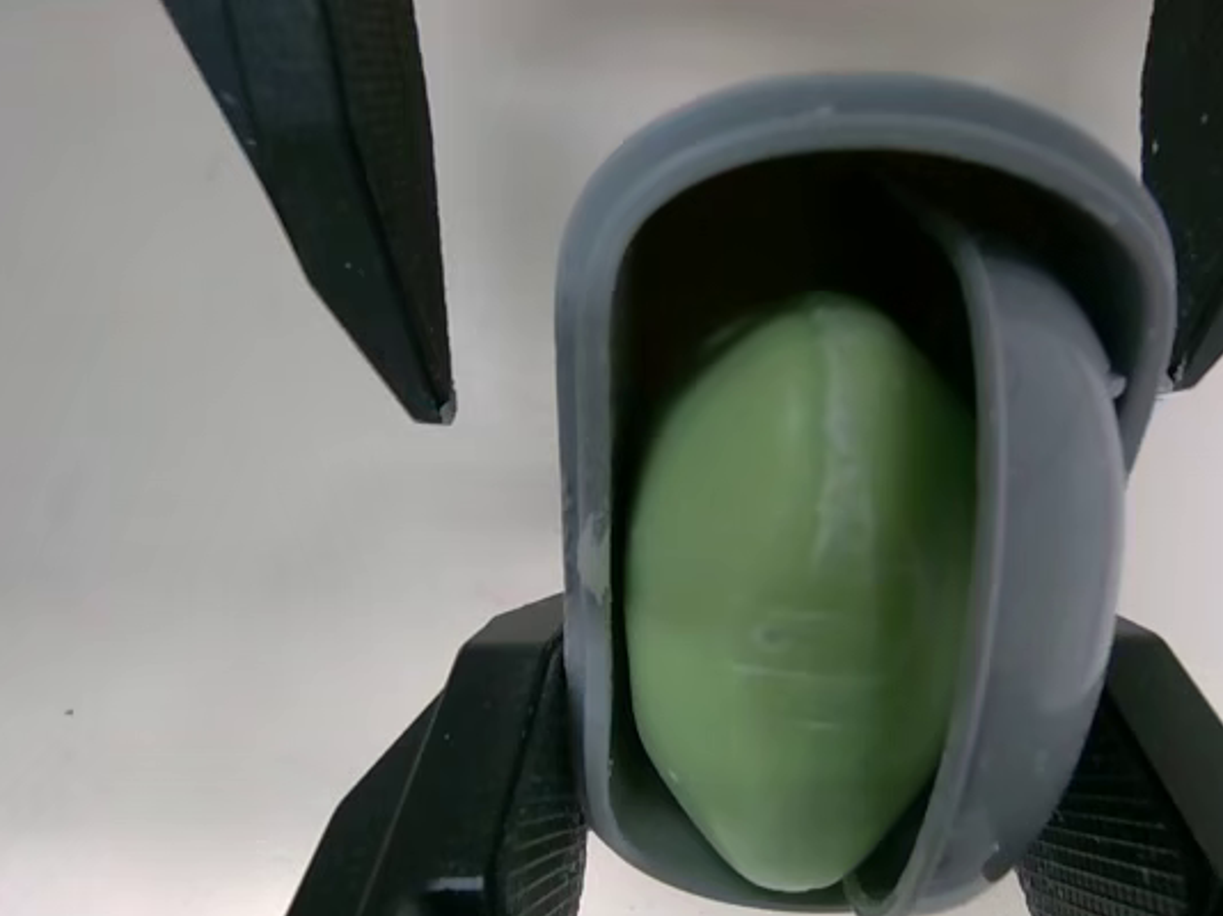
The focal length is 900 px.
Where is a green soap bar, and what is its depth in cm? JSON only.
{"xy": [805, 500], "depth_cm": 5.5}
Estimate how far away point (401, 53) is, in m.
0.077
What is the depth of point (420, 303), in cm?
7.8
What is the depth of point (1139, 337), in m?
0.071
